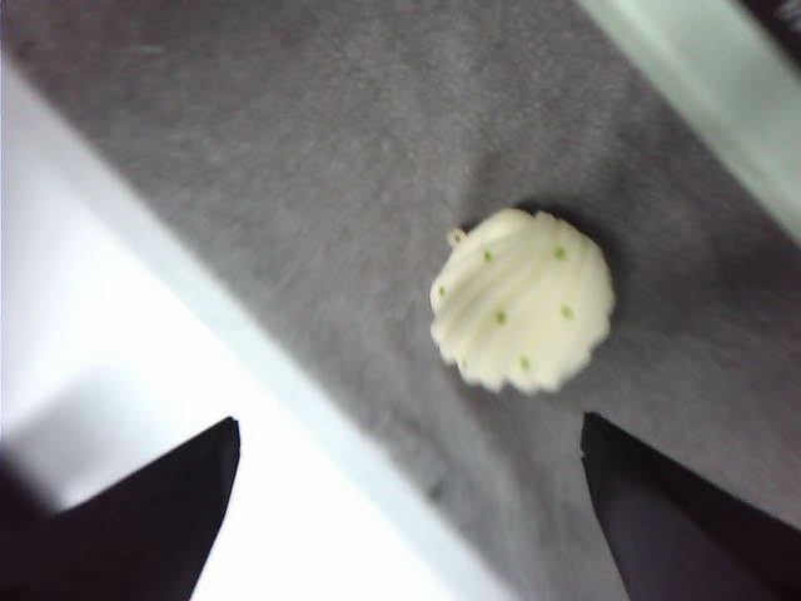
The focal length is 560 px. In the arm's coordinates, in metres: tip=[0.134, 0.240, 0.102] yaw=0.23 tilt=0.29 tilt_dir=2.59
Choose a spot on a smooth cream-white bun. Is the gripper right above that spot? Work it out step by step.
Smooth cream-white bun: pixel (521, 293)
Where the gripper would land: (449, 366)
Gap right in the picture: about 0.021 m
Gap up in the picture: about 0.024 m
Picture right, in the arm's axes = (cos(yaw), sin(yaw)) = (cos(0.23), sin(0.23)) = (0.974, 0.228)
Picture up, in the arm's axes = (-sin(yaw), cos(yaw)) = (-0.228, 0.974)
Move = gap right * picture right + gap up * picture up = 0.021 * (0.974, 0.228) + 0.024 * (-0.228, 0.974) = (0.015, 0.028) m
Goal = tip + move = (0.134, 0.240) + (0.015, 0.028) = (0.149, 0.268) m
Distance to move = sqrt(0.015^2 + 0.028^2) = 0.032 m
Lined up (within 0.02 m)? 0.032 >= 0.02, so no
